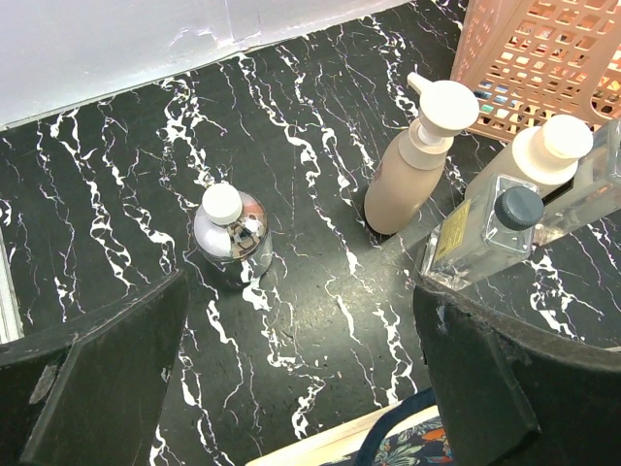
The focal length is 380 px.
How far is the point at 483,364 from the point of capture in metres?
0.090

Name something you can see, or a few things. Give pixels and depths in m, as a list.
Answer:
- cream cap (449, 107): 0.303 m
- silver bottle (231, 233): 0.343 m
- white cap (543, 155): 0.367 m
- dark cap (519, 208): 0.306 m

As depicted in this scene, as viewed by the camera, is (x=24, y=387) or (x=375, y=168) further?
(x=375, y=168)

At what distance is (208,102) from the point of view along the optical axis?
0.541 meters

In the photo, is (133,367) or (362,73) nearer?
(133,367)

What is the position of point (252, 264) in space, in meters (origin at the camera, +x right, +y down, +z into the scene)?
(-0.053, 0.030, 0.396)

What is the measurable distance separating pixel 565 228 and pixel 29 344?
0.504 meters

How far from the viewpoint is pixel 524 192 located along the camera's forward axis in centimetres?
31.0

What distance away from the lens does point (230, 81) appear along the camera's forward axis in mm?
555

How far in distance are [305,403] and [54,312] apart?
0.307 meters

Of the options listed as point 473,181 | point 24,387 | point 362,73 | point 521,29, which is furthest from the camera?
point 362,73

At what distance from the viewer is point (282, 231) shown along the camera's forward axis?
0.481m

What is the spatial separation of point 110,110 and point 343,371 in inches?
18.44

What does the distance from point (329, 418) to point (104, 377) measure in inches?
14.67

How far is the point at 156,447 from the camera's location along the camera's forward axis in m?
0.397

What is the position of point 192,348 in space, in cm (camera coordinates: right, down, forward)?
(-12.6, 12.8, 43.1)

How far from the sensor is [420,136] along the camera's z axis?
0.339 m

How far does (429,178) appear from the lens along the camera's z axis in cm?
36.6
